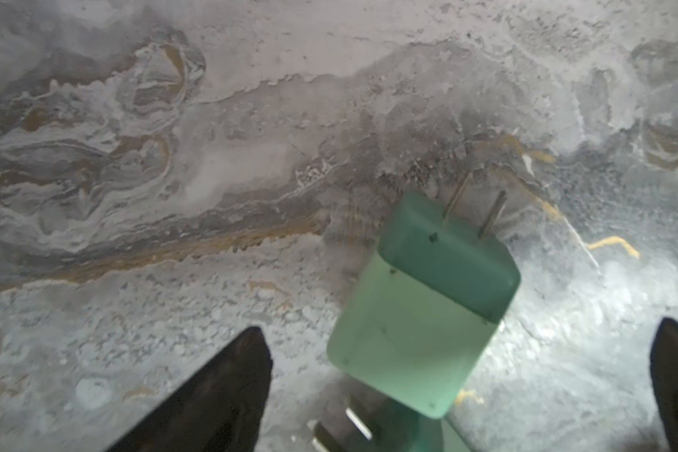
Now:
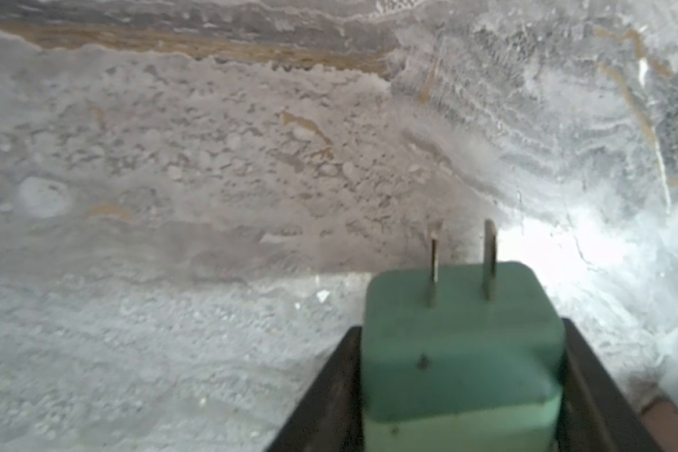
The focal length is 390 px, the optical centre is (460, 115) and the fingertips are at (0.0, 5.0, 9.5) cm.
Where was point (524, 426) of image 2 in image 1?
out of view
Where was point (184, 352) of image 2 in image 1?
out of view
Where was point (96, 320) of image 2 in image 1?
out of view
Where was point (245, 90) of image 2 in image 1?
[217, 273]
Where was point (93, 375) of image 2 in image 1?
out of view
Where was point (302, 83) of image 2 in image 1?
[257, 255]
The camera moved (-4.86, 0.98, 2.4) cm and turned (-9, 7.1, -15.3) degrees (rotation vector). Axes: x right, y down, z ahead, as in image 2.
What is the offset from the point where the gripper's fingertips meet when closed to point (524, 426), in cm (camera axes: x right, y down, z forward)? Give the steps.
Match in image 1: out of view, so can't triangulate
Estimated depth: about 7.6 cm
Right of the camera: about 1.3 cm
Down from the camera: about 5.7 cm
From the fingertips = (right, down, depth) - fingertips = (1.3, 5.7, 7.6) - (0.0, 5.0, 9.5) = (1.3, 0.7, -1.9) cm
Would closing now pinch that exact spot? yes
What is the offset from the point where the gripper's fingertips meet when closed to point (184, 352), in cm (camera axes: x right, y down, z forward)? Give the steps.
Match in image 1: out of view, so can't triangulate
Estimated depth: about 10.8 cm
Right of the camera: about -7.7 cm
Down from the camera: about 6.2 cm
From the fingertips = (right, down, depth) - fingertips = (-7.7, 6.2, 10.8) - (0.0, 5.0, 9.5) = (-7.7, 1.2, 1.3) cm
Would closing now pinch that exact spot? no
